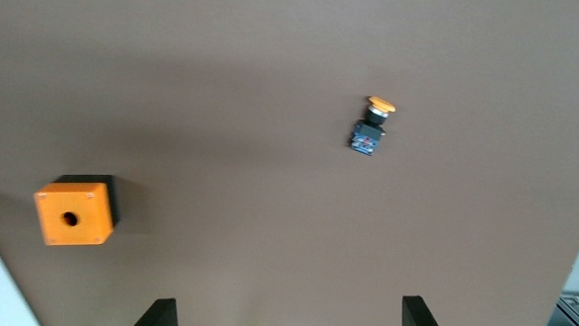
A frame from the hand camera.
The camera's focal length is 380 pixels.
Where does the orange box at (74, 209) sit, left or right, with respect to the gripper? left
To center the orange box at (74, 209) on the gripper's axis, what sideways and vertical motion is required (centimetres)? left by 29.9, down by 3.7
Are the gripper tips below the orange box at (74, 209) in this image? yes
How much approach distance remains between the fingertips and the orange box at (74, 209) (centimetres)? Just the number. 32.9
